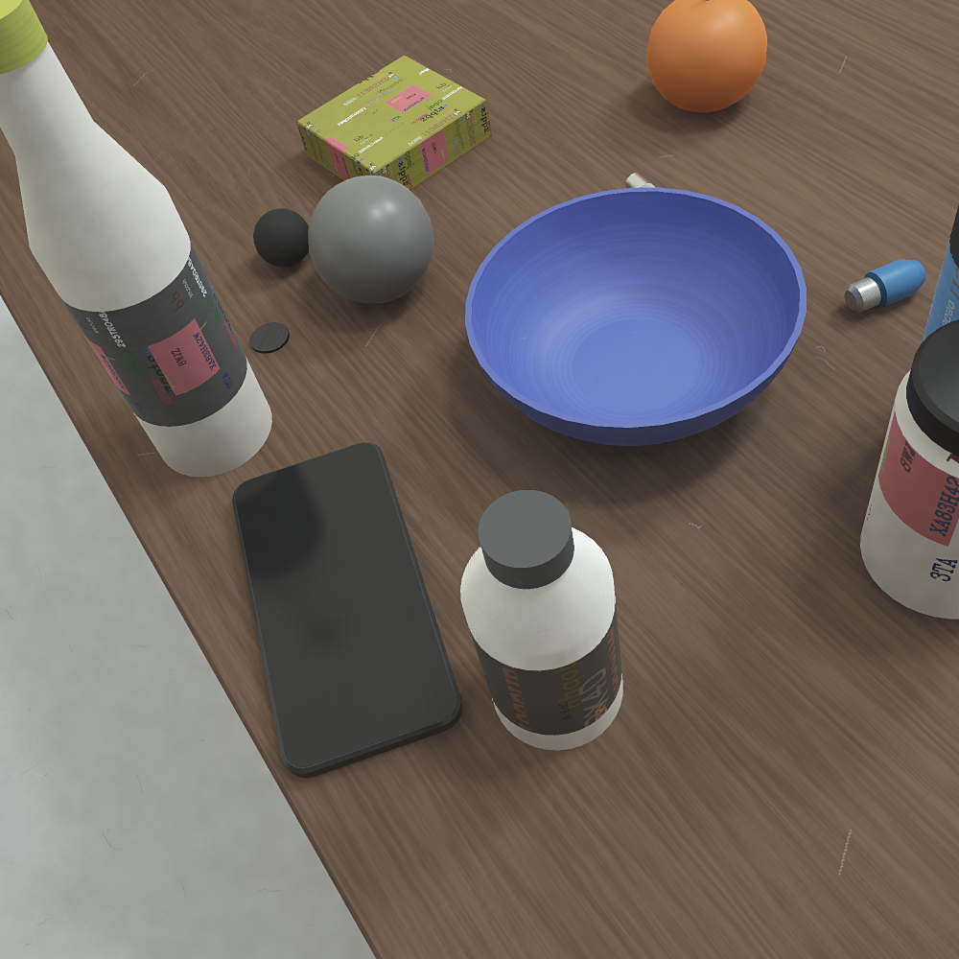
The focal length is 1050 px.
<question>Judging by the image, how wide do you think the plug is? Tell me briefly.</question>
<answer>Somewhere near 1.8 centimetres.</answer>
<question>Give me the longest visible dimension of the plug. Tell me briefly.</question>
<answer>4.0 centimetres end to end.</answer>
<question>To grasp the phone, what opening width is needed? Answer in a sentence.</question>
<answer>I'd put it at 7.5 centimetres.</answer>
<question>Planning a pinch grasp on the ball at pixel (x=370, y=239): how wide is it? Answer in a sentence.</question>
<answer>That'd be about 6.4 centimetres.</answer>
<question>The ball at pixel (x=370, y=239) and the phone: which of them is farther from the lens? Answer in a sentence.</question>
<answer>The ball is the more distant one.</answer>
